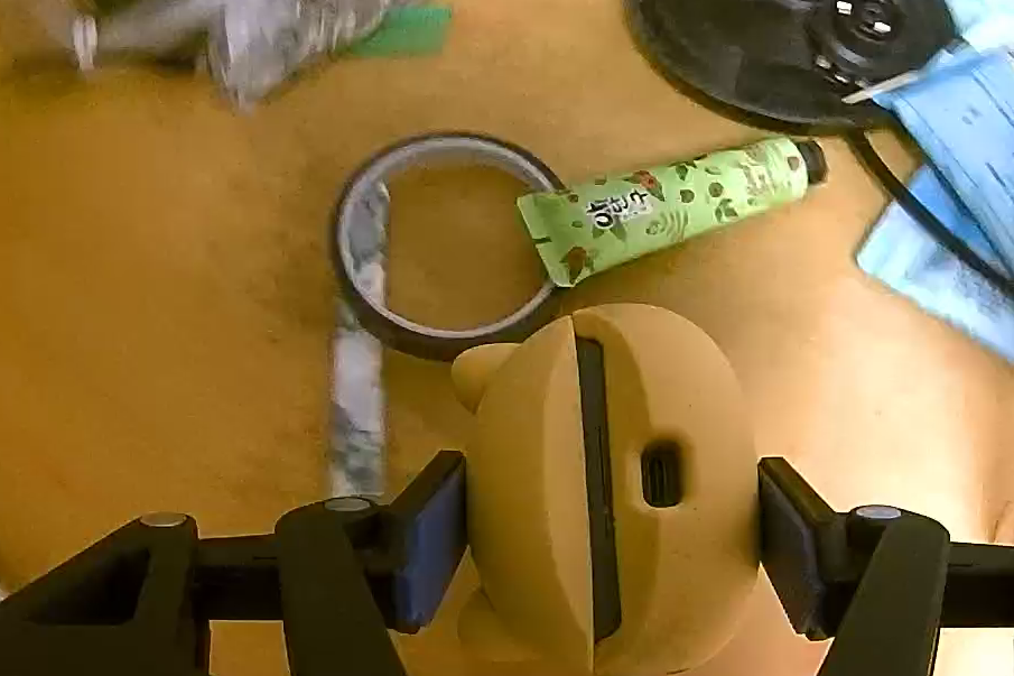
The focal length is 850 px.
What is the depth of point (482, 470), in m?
0.12
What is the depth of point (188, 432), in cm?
25.0
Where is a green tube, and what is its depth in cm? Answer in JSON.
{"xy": [679, 201], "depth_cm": 27.8}
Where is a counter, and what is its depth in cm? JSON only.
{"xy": [63, 296], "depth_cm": 27.5}
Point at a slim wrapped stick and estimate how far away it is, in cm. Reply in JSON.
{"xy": [354, 398], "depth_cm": 25.0}
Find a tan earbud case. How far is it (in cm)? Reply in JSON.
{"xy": [617, 498], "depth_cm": 11.0}
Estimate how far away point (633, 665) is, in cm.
10.8
